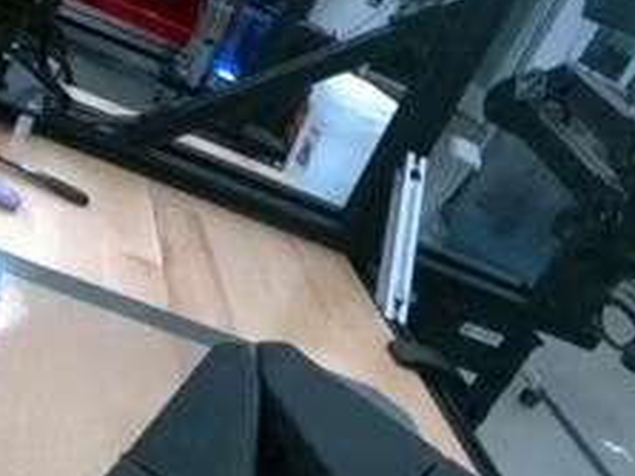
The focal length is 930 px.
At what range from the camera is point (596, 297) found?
0.86 meters

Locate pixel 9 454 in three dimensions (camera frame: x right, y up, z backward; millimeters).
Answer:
(-128, -90, -370)

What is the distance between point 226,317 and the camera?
0.59 metres

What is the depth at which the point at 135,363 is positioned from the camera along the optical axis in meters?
0.48

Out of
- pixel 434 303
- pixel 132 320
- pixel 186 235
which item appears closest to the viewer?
pixel 132 320

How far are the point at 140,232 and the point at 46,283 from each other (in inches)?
5.65

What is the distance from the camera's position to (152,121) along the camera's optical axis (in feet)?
2.45

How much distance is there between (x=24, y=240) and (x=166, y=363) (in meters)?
0.12

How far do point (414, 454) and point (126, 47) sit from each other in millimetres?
3629

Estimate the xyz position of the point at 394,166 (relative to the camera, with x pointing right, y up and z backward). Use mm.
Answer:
(61, 60, -797)

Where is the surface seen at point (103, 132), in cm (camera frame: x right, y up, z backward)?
(-17.5, 8.6, -73.6)

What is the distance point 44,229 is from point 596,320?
52.2cm

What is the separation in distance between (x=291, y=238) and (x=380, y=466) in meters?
0.73

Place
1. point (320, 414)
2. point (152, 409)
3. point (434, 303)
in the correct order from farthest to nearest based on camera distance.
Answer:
point (434, 303), point (152, 409), point (320, 414)

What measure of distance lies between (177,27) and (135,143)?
3005 mm

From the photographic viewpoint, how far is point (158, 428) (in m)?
0.08

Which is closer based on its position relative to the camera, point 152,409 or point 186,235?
point 152,409

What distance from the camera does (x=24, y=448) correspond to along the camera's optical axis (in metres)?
0.38

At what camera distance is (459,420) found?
2.053ft

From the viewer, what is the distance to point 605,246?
2.771 feet

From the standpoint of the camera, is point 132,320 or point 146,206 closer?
point 132,320

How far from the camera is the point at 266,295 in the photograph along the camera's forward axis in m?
0.66
